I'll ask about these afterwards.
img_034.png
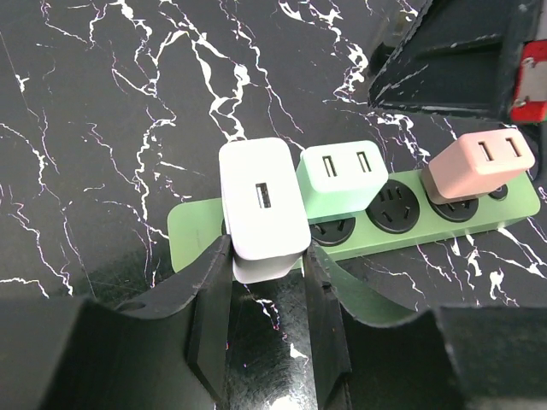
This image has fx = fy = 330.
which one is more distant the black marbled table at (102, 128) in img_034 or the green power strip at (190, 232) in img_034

The black marbled table

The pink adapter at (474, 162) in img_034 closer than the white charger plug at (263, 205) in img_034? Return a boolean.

False

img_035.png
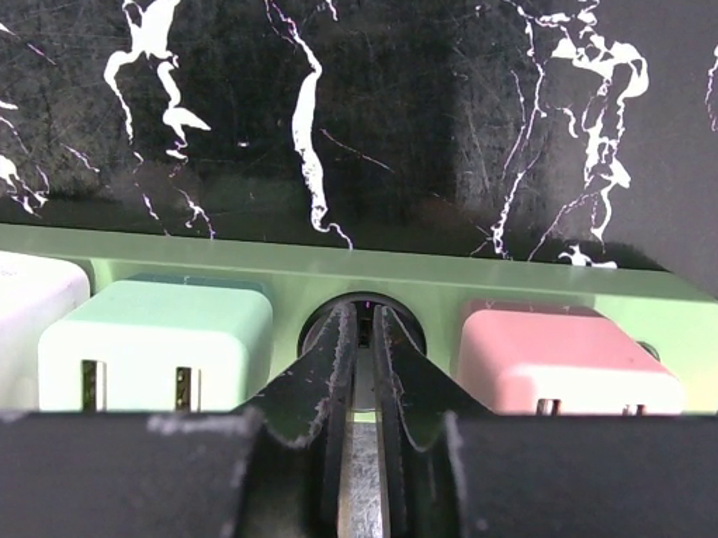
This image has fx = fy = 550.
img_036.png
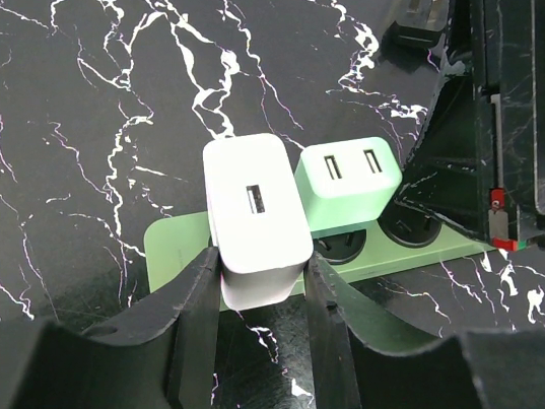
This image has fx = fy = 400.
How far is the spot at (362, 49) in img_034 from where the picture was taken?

297 mm

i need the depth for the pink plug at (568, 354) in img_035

118 mm

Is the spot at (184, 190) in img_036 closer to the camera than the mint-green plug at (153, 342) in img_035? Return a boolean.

False

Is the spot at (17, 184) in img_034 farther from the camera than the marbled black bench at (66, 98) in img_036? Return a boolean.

False

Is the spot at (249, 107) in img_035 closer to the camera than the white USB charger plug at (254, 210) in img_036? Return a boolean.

False

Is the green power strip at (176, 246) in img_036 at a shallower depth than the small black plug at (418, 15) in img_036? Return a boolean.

True

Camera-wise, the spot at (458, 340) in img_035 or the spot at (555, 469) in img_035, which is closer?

The spot at (555, 469) in img_035

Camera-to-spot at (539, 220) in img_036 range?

114 mm

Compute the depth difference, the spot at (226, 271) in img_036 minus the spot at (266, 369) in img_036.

-70 mm

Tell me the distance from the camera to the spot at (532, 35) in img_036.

100 mm

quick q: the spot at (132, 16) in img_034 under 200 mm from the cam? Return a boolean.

False

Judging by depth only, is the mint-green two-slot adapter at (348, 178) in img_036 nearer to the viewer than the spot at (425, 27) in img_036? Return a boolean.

True

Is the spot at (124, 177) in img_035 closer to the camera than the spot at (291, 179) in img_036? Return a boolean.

False

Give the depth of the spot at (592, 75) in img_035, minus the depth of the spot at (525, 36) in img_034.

67 mm

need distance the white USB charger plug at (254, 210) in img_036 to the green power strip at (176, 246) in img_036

68 mm

